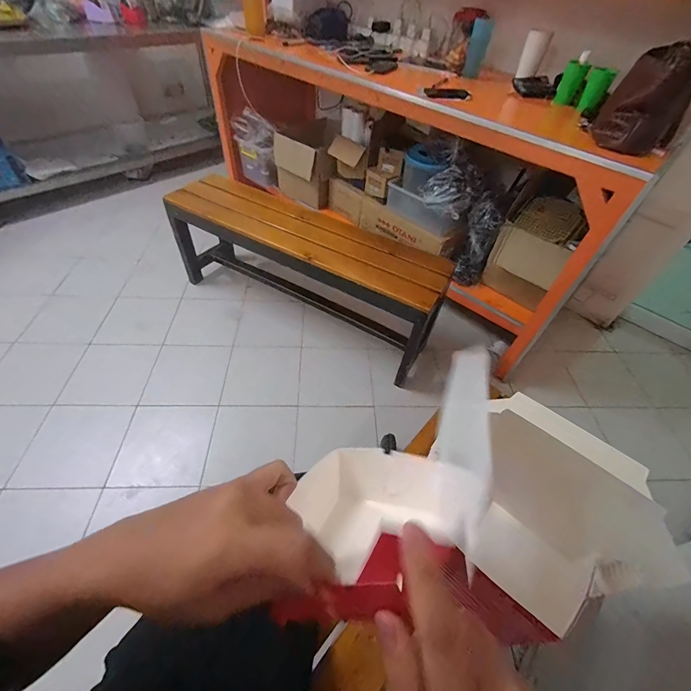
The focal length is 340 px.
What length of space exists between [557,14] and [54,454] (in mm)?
2293

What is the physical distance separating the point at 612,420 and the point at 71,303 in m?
2.434

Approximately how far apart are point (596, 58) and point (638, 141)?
0.575 metres

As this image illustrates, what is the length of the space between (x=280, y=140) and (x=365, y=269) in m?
1.052

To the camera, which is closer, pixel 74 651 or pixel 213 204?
pixel 74 651

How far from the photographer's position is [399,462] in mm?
397

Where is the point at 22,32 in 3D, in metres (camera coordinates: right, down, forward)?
(-1.682, -1.631, 1.764)

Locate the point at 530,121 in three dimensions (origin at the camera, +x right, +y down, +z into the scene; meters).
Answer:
(0.685, -0.829, 1.254)

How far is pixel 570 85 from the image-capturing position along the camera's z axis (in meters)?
1.114

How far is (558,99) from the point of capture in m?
1.159

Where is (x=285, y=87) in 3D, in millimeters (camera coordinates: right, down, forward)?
(-322, -1386, 1821)

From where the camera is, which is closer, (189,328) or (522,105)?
(522,105)

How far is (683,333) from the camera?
1546mm

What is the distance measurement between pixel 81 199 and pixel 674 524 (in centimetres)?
340.3

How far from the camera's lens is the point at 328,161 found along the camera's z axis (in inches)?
67.83

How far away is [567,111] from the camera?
1152 mm

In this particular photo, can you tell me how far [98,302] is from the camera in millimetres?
1652

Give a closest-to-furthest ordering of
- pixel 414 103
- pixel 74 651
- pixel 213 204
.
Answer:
pixel 74 651 → pixel 414 103 → pixel 213 204

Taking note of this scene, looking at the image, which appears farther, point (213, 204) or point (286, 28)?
point (286, 28)

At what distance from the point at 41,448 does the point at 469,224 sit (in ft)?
5.966

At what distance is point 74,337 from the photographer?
156.2 cm

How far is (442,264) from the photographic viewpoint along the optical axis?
1.204 m

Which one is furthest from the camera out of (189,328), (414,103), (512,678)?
(189,328)
